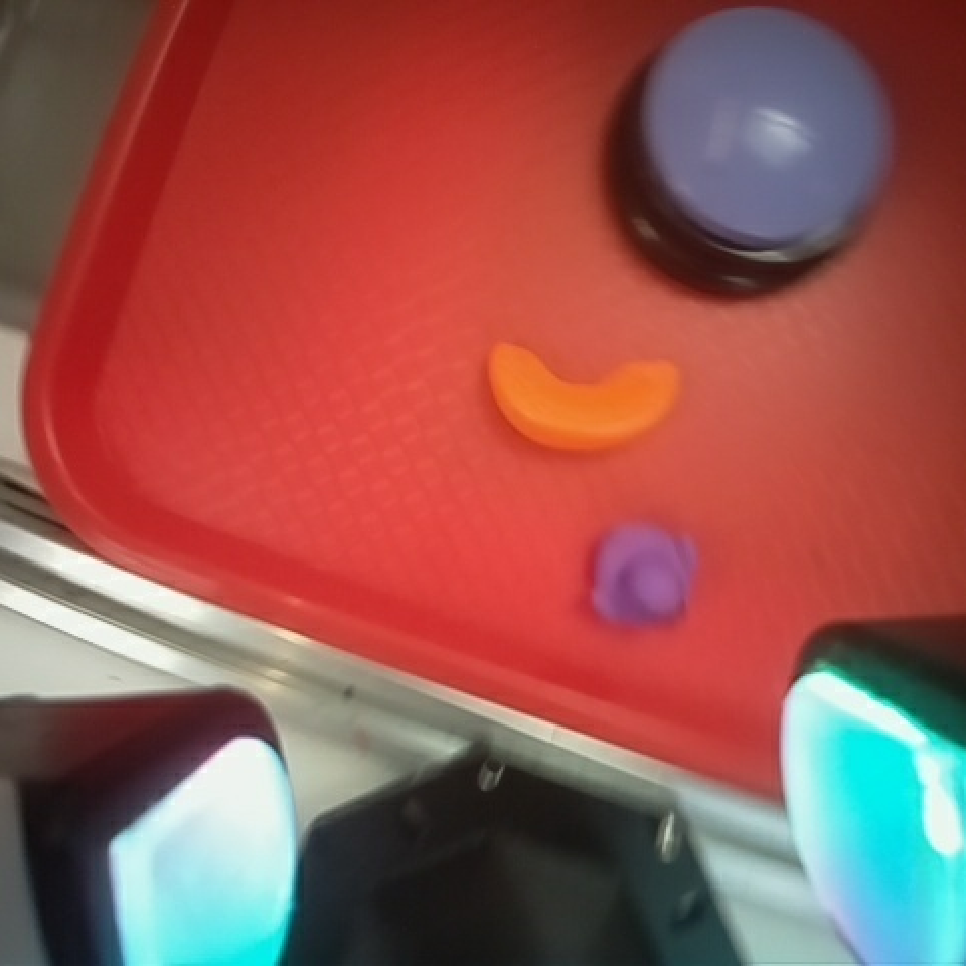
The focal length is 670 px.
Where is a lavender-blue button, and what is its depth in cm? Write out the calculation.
Pixel: (763, 109)
Edge pixels: (641, 117), (888, 141)
Span in pixels = √((888 − 641)² + (141 − 117)²) = 248 px
True span ≈ 7.3 cm
Distance from the camera = focal length × true span / span in pixels = 670 × 7.3 / 248 = 19.7 cm
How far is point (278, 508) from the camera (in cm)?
21.9
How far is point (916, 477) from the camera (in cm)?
22.3
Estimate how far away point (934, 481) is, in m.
0.223
